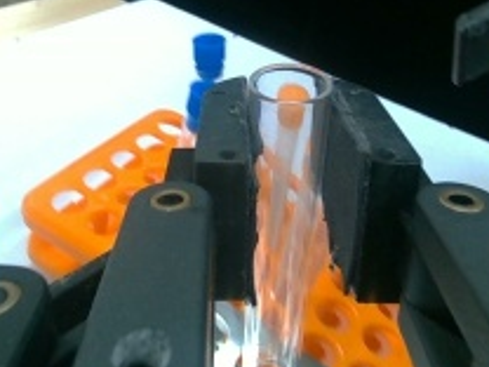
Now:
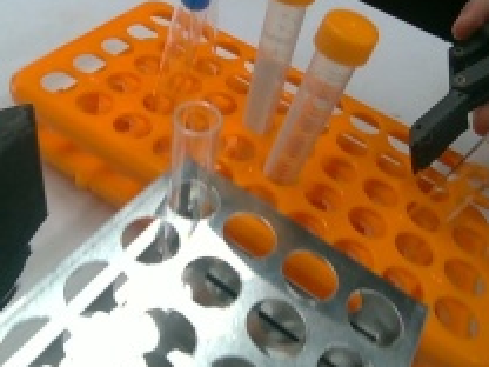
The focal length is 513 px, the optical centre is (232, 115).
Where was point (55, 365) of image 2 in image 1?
out of view
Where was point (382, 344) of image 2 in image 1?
out of view
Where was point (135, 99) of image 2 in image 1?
hidden
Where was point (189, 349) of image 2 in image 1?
out of view
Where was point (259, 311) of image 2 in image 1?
out of view
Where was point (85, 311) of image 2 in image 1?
out of view
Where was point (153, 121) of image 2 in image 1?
hidden
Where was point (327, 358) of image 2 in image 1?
out of view
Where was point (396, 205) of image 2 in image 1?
hidden
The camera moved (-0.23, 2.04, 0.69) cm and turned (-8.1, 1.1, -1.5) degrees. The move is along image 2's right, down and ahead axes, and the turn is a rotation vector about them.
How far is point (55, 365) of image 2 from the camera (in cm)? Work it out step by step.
Match in image 1: out of view, so can't triangulate
Depth by eye ≈ 12.9 cm
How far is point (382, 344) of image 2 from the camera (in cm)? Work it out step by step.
Match in image 1: out of view, so can't triangulate
Depth by eye ≈ 15.8 cm
